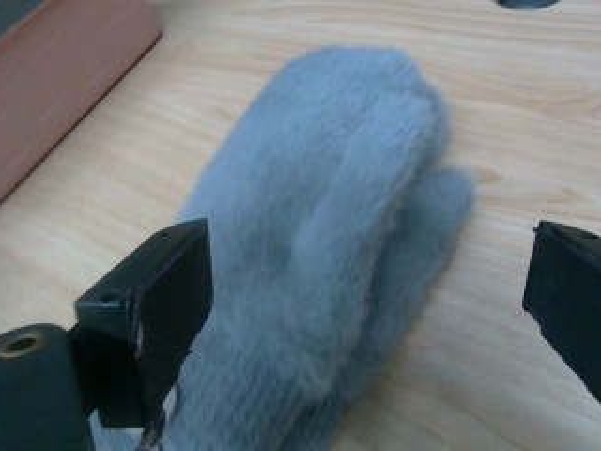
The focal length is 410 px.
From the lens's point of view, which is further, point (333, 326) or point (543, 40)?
point (543, 40)

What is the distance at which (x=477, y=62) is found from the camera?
0.245 metres

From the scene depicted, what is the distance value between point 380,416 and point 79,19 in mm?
318

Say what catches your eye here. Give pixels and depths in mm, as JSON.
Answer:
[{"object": "mittens", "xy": [325, 245], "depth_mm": 152}]

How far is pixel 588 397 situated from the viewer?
13.9cm

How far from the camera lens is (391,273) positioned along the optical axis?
171mm

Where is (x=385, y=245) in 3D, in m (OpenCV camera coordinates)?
(0.037, 0.009, 0.174)

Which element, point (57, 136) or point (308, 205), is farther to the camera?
point (57, 136)

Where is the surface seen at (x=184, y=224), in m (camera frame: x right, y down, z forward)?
(-0.027, 0.000, 0.097)

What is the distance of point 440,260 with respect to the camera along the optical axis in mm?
178

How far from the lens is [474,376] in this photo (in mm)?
154

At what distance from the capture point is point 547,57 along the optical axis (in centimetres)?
23.2

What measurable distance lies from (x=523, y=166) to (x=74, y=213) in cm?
26.5

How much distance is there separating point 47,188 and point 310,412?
24.0 cm

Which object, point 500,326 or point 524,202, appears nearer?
point 500,326

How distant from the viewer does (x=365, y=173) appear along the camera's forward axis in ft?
0.528

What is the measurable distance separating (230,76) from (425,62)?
0.461 feet

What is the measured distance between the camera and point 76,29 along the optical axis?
0.294 m
